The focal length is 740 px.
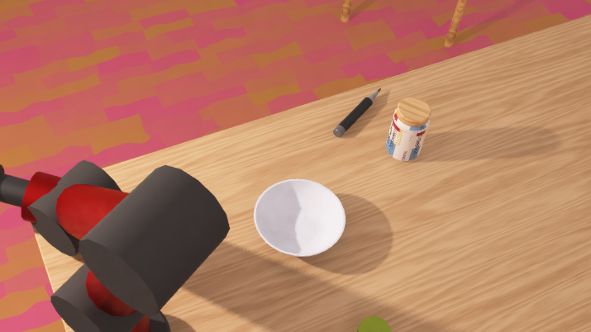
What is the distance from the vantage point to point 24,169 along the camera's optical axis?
7.088 feet

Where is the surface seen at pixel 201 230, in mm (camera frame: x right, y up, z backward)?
(-89, -61, -695)

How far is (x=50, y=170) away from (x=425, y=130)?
1.322 meters

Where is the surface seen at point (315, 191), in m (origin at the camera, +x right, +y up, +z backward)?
(0.032, -0.041, -1.204)

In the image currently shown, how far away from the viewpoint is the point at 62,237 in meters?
1.065

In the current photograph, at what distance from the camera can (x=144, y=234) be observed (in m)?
0.664

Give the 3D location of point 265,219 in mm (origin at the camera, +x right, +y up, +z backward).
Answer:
(-47, -85, -1181)

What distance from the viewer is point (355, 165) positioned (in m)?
1.281

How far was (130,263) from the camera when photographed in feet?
2.129

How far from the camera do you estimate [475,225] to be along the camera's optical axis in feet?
4.015

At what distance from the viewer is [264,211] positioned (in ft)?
3.881

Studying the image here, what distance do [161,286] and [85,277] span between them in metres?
0.245

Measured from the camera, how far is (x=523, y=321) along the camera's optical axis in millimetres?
1124

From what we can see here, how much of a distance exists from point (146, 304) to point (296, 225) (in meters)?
0.525

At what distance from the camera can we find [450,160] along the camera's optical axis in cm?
130.4

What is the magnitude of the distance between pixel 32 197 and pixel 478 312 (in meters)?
0.684

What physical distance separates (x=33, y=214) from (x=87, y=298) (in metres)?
0.275

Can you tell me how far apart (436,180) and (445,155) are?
6.1cm
